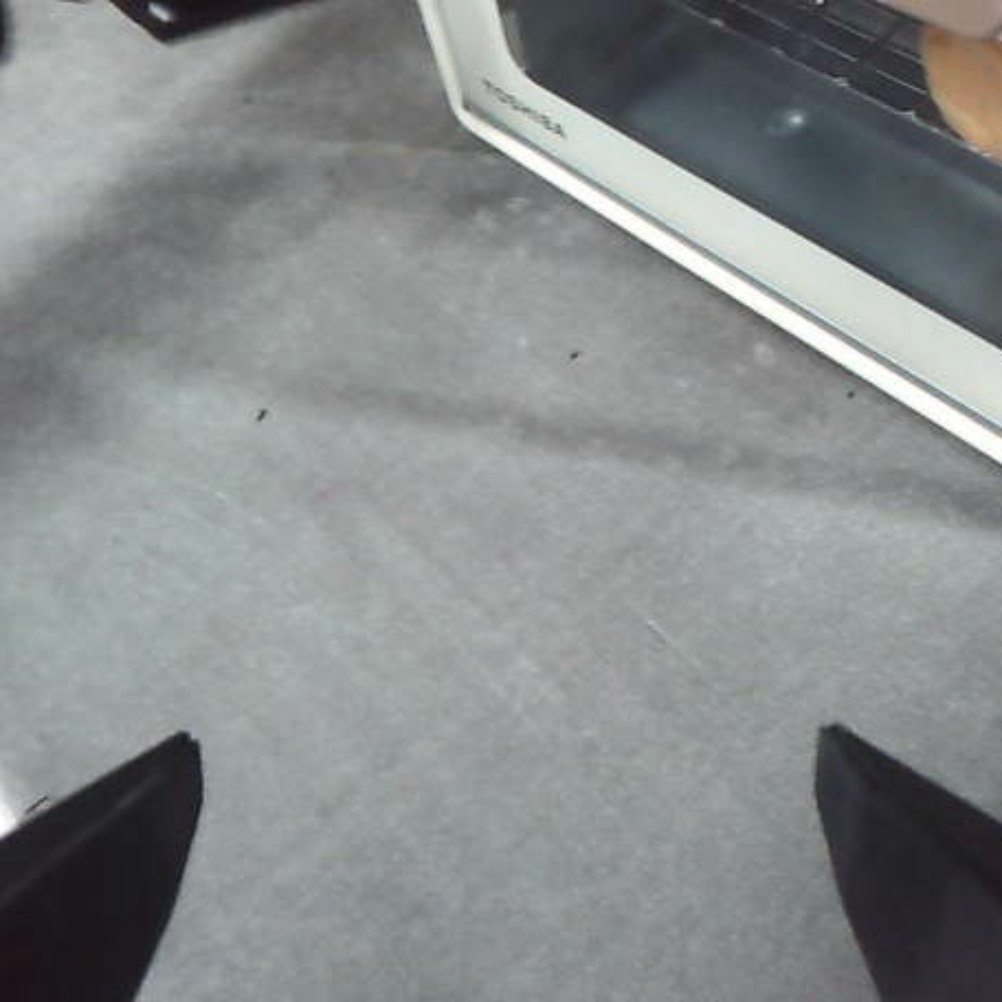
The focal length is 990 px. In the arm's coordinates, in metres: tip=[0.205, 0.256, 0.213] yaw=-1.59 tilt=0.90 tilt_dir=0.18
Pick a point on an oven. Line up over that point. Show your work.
Oven: pixel (842, 220)
Where the gripper would land: (660, 941)
Offset right in the image: about 0.083 m
Offset up in the image: about 0.233 m
Image right, in the arm's axes = (cos(yaw), sin(yaw)) = (cos(-1.59), sin(-1.59)) = (-0.019, -1.000)
Image up, in the arm's axes = (-sin(yaw), cos(yaw)) = (1.000, -0.019)
Move = offset right * image right + offset up * image up = 0.083 * (-0.019, -1.000) + 0.233 * (1.000, -0.019) = (0.231, -0.087) m
Goal = tip + move = (0.205, 0.256) + (0.231, -0.087) = (0.436, 0.169) m
Distance to move = sqrt(0.231^2 + (-0.087)^2) = 0.247 m
Already lined up (within 0.02 m)? 0.247 >= 0.02, so no
